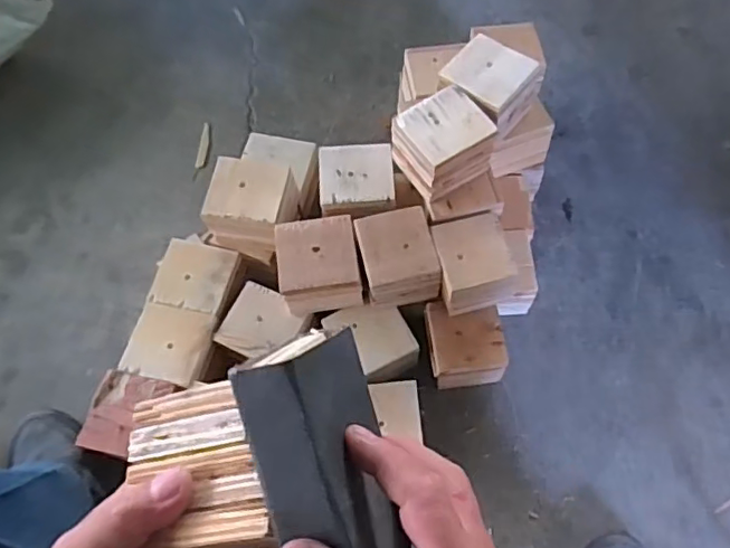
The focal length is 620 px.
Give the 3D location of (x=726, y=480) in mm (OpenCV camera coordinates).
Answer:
(443, 253, 737)

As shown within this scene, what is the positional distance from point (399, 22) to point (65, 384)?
2.615 ft

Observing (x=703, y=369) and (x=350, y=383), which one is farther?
(x=703, y=369)

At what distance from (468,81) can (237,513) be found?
0.584 metres

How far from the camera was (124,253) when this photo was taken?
0.941 meters

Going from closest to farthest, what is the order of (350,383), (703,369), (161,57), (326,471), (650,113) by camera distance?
(326,471) → (350,383) → (703,369) → (650,113) → (161,57)

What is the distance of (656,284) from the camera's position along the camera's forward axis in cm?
86.4

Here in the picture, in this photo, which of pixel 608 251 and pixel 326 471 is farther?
pixel 608 251

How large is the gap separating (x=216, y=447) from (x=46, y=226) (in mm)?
787

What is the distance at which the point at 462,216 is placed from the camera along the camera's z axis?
75.5cm

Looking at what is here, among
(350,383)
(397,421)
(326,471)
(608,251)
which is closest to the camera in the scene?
(326,471)

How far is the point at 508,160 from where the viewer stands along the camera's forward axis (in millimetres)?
833

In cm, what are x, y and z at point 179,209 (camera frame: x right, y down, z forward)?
(-28.3, -9.8, 97.8)

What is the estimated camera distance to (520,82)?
0.731m

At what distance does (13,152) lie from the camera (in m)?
1.065

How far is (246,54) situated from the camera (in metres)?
1.107

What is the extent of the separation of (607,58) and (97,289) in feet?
2.972

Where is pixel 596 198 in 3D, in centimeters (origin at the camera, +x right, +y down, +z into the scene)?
(35.2, -11.5, 92.7)

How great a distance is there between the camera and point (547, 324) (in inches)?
32.64

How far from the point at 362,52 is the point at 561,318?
1.932 ft

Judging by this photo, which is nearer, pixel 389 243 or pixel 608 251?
pixel 389 243

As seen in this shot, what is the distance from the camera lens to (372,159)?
784 mm

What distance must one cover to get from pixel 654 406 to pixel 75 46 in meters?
1.084
